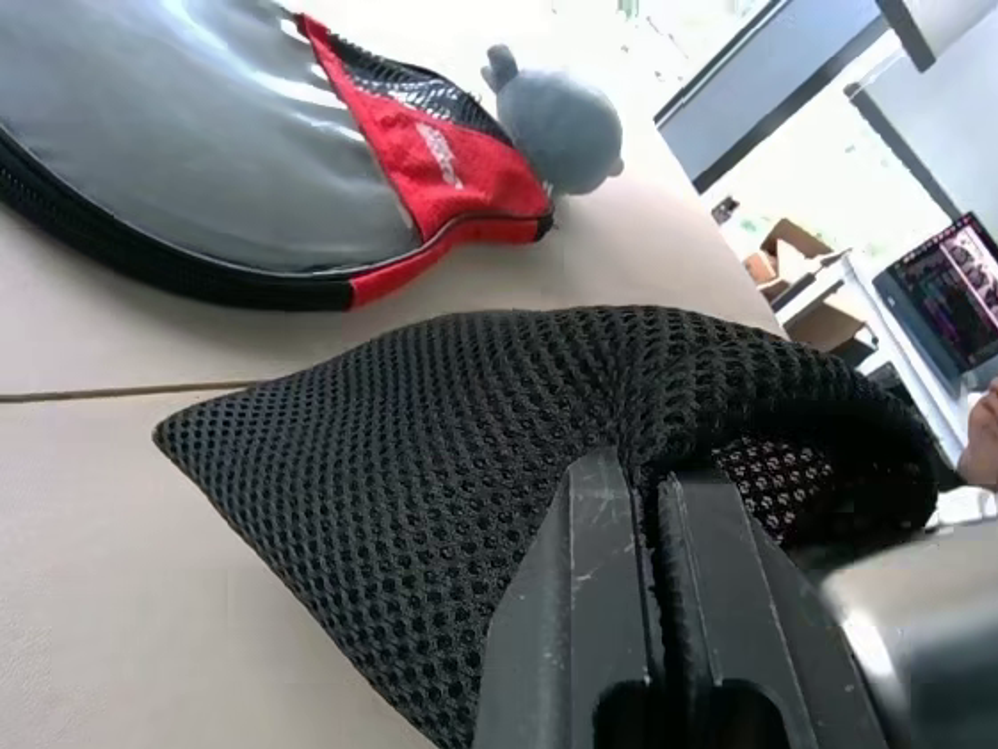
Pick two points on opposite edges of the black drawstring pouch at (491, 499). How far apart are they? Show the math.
Physical size ≈ 9.9 cm
Edges: (301, 600), (790, 341)
Size in the image = √((790 − 301)² + (600 − 341)²) = 553 px
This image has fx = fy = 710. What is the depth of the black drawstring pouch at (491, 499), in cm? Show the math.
Distance from the camera = focal length × physical size ÷ size in the image = 710 × 9.9 ÷ 553 = 12.7 cm
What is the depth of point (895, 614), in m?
0.081
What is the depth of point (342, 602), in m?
0.125
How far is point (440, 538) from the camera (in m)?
0.119
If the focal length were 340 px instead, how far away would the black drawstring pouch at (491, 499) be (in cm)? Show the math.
Distance from the camera = focal length × physical size ÷ size in the image = 340 × 9.9 ÷ 553 = 6.1 cm
